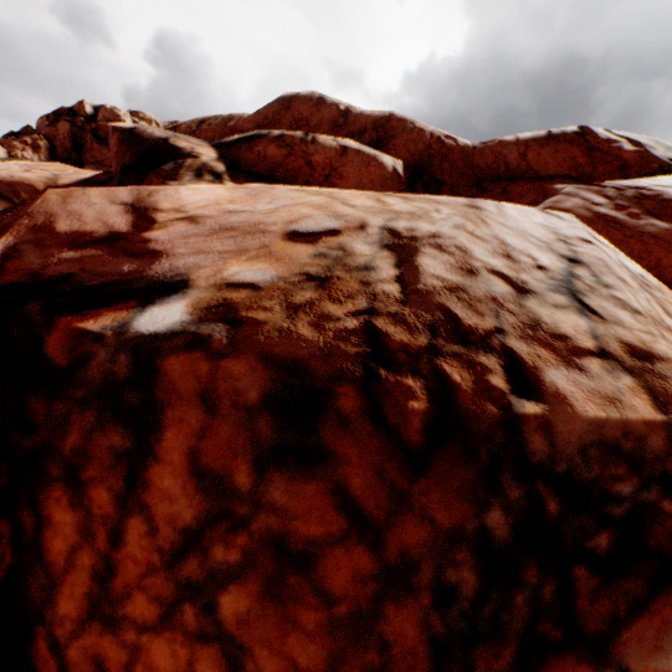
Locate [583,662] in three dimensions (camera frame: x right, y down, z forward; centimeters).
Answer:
(139, 184, 226)

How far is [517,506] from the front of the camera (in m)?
2.32

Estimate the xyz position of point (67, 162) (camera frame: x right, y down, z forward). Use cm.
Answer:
(-4129, -2676, 6052)

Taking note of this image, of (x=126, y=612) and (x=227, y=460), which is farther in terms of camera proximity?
(x=126, y=612)

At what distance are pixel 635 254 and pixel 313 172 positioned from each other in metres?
10.1

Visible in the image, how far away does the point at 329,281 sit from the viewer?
10.6 ft

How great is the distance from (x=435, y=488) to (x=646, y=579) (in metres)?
1.54

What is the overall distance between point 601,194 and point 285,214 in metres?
12.4

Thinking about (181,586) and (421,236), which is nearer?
(181,586)

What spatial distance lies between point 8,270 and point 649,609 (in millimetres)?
5167

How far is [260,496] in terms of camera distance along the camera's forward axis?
2297 mm

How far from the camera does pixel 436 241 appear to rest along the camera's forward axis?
156 inches

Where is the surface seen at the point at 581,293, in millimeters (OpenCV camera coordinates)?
(2356, -406, 3836)

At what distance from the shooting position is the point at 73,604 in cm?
271

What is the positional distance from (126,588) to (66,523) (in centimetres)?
66

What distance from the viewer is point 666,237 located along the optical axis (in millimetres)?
10848

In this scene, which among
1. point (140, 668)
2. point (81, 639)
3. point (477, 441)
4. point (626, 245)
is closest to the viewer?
point (477, 441)

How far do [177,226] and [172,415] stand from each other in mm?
2341

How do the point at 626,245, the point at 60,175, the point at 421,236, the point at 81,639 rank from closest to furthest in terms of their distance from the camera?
the point at 81,639
the point at 421,236
the point at 626,245
the point at 60,175

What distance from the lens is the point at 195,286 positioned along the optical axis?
3107 mm

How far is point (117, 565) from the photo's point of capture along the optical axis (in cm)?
261

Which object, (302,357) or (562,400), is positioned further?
(562,400)

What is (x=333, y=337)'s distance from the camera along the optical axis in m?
2.62
